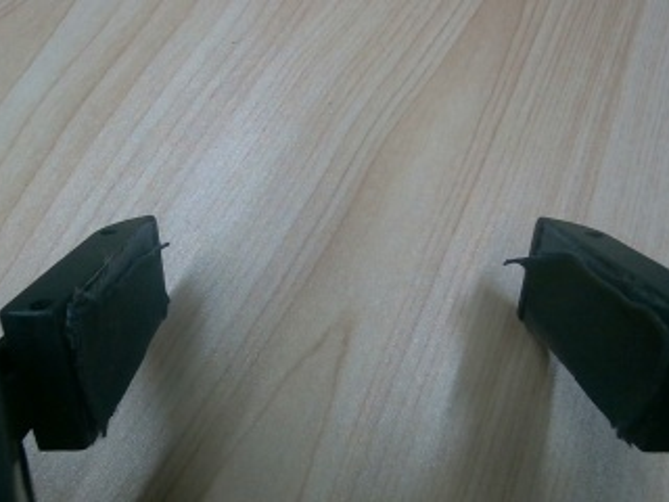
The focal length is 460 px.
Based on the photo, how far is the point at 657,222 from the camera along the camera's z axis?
4.60 inches

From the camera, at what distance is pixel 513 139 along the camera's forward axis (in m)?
0.125

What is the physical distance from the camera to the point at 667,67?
0.139 meters

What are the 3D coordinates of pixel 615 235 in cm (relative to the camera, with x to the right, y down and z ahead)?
(6.9, -0.4, 11.4)

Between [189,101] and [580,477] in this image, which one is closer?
[580,477]

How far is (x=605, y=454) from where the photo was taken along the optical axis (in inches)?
3.68

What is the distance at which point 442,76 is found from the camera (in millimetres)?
133

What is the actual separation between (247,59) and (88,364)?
101mm

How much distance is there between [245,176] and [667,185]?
0.109 m

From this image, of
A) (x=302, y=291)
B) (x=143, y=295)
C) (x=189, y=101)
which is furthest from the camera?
(x=189, y=101)

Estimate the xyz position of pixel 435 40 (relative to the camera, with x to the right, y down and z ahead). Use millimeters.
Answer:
(31, -64, 139)

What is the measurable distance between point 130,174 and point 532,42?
4.86 inches

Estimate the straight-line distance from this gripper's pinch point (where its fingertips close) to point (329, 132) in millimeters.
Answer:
36

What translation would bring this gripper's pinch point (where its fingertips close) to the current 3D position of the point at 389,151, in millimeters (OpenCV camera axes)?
(11, -28, 9)

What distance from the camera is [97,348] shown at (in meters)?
0.064

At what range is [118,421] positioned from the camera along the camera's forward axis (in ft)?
0.295

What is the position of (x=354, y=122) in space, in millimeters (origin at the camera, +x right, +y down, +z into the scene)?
(5, -35, 124)

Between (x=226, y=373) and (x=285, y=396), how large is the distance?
1.3 centimetres

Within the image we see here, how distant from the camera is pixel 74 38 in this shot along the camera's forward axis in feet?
0.436

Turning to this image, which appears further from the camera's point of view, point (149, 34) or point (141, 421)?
point (149, 34)

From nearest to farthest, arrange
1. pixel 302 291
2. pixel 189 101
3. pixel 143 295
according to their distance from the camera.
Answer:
pixel 143 295, pixel 302 291, pixel 189 101

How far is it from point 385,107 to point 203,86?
52 mm

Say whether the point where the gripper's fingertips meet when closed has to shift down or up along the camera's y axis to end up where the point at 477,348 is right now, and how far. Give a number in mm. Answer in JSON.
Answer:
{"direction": "down", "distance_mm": 19}

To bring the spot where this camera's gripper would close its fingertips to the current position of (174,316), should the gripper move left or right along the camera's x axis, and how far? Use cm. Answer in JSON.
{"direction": "left", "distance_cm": 3.9}

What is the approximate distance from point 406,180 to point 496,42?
0.193ft

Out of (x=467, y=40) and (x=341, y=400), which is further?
(x=467, y=40)

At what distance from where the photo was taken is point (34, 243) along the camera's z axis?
0.343ft
